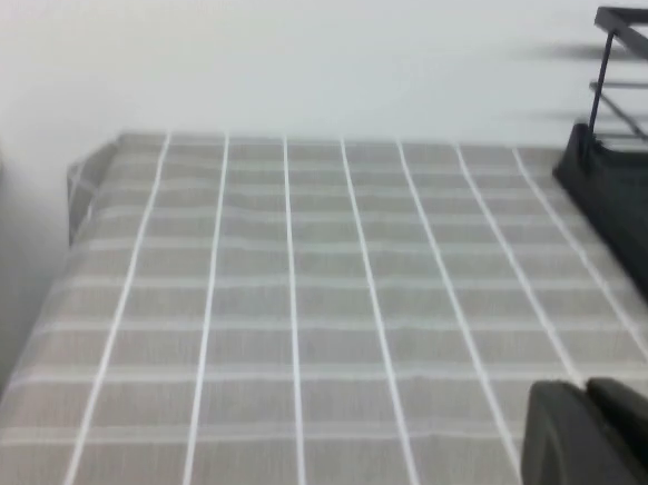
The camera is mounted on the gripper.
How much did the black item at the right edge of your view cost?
I can't tell its price from what I see.

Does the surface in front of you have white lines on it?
Yes, it does.

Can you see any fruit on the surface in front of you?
No, there's no fruit.

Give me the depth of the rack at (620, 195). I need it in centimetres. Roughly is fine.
Roughly 46 cm

